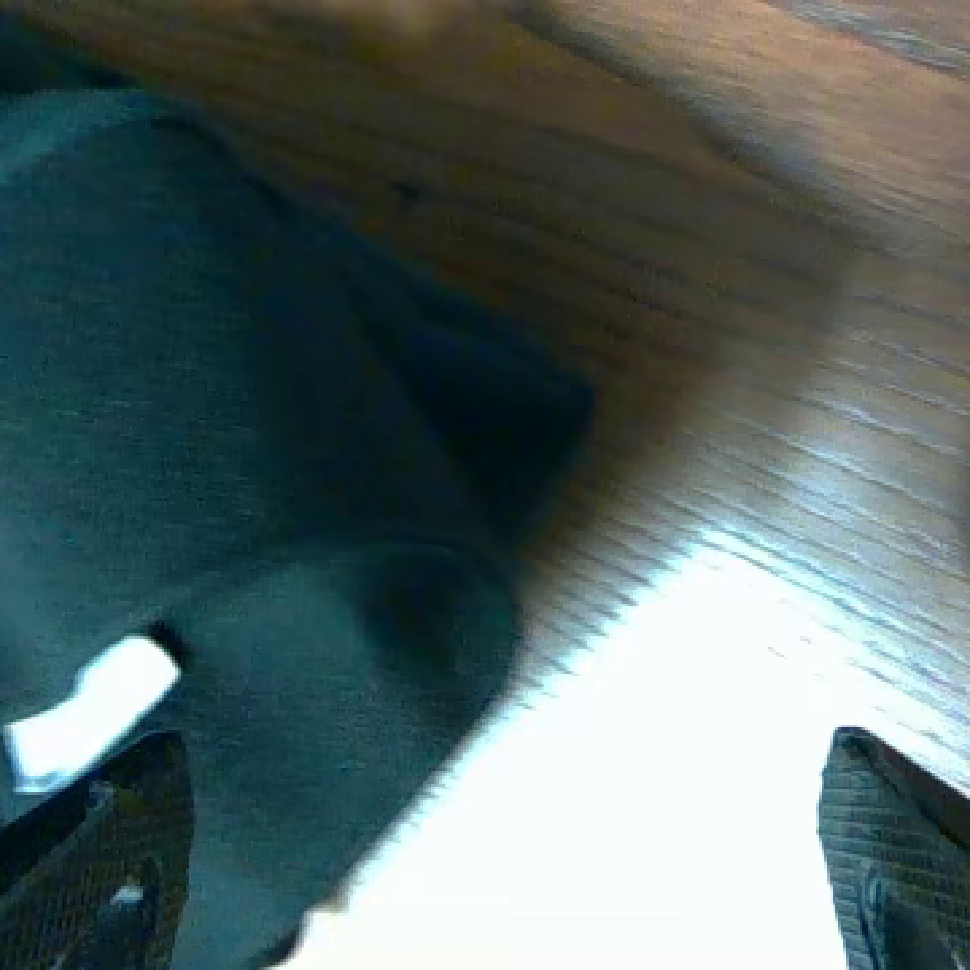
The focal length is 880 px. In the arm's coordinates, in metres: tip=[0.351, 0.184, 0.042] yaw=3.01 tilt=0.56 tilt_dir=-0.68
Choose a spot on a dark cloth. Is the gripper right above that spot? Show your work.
Dark cloth: pixel (44, 381)
Spot straight below the gripper: (659, 654)
Error right in the picture ≈ -0.062 m
Error up in the picture ≈ 0.044 m
Picture right, in the arm's axes = (cos(yaw), sin(yaw)) = (cos(3.01), sin(3.01)) = (-0.991, 0.131)
Picture up, in the arm's axes = (-sin(yaw), cos(yaw)) = (-0.131, -0.991)
Move = error right · picture right + error up · picture up = -0.062 · (-0.991, 0.131) + 0.044 · (-0.131, -0.991) = (0.056, -0.052) m
Target = tip + move = (0.351, 0.184) + (0.056, -0.052) = (0.407, 0.132) m
Distance to move = √(0.056² + (-0.052)²) = 0.076 m
Lined up (within 0.02 m)? 0.076 ≥ 0.02, so no
